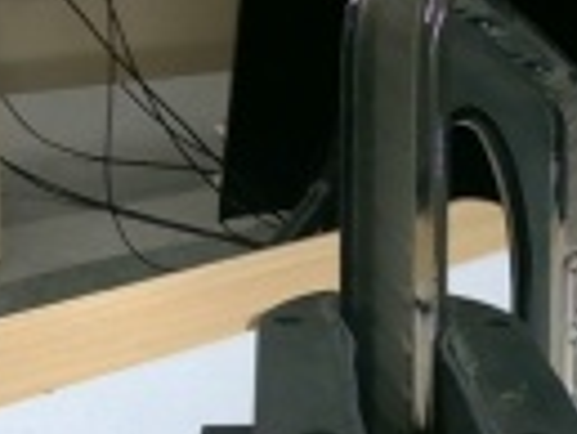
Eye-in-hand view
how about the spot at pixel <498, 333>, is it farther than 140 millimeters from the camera No.
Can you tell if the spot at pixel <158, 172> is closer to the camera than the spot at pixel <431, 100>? No.
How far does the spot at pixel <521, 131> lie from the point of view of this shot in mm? 133
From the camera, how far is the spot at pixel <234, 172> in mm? 1633
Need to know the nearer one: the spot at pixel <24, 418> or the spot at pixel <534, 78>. spot at pixel <534, 78>
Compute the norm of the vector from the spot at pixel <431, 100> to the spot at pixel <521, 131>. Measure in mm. 38
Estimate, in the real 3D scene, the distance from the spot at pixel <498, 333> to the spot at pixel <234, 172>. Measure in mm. 1539
